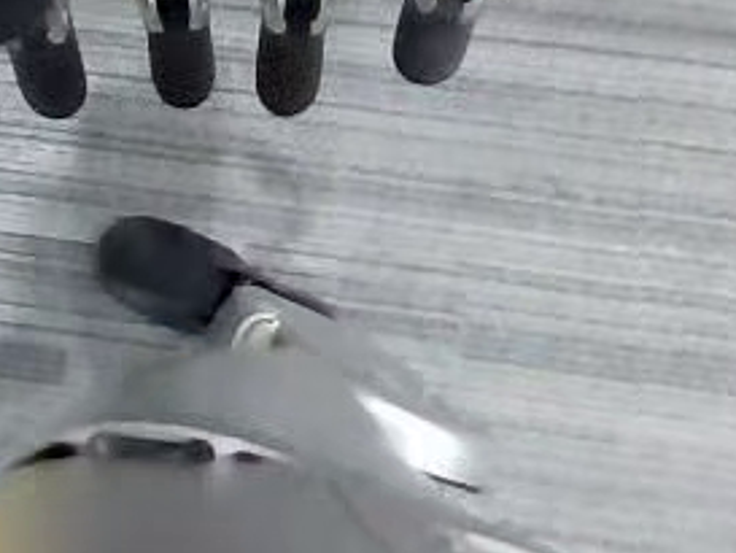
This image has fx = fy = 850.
* **lens-to-spot at pixel (688, 370) distance:** 0.660 metres
* **distance between the spot at pixel (268, 530) and the spot at pixel (152, 486):** 0.018 metres
* **Distance (the spot at pixel (176, 33), the spot at pixel (688, 370)):** 0.551 metres
* **the spot at pixel (152, 486) depth from viewpoint:** 0.127 metres
* **the spot at pixel (176, 33) camera range:** 0.187 metres
* **estimated depth of the spot at pixel (1, 505):** 0.121 metres
